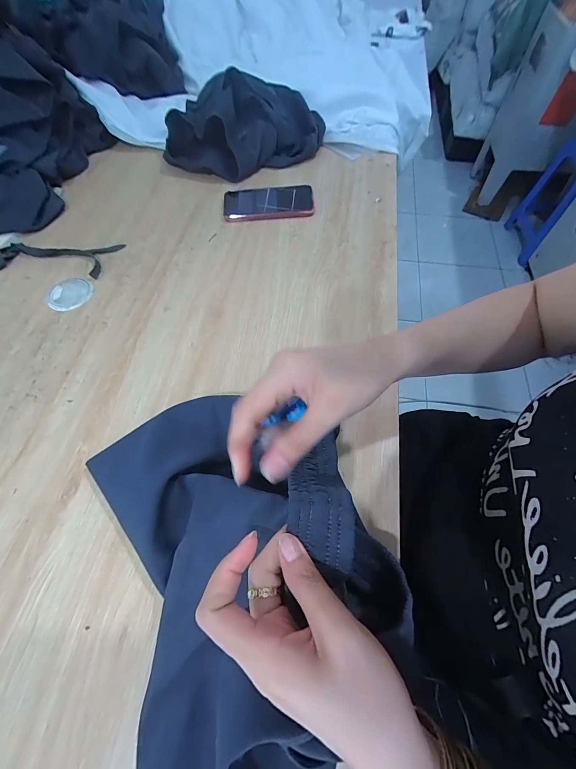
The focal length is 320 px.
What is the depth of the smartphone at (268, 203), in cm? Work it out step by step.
Edge pixels: (223, 206), (313, 200)
True span across the line of sight ≈ 16.7 cm
Span in pixels = √((313 − 223)² + (206 − 200)²) = 90 px
Depth = focal length × true span / span in pixels = 320 × 16.7 / 90 = 59.4 cm
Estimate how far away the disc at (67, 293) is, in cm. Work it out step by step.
Edge pixels: (47, 302), (93, 287)
True span across the line of sight ≈ 7.6 cm
Span in pixels = √((93 − 47)² + (302 − 287)²) = 48 px
Depth = focal length × true span / span in pixels = 320 × 7.6 / 48 = 50.7 cm
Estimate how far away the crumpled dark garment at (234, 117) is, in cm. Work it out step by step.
Edge pixels: (165, 125), (325, 125)
True span across the line of sight ≈ 32.1 cm
Span in pixels = 325 − 165 = 160 px
Depth = focal length × true span / span in pixels = 320 × 32.1 / 160 = 64.2 cm
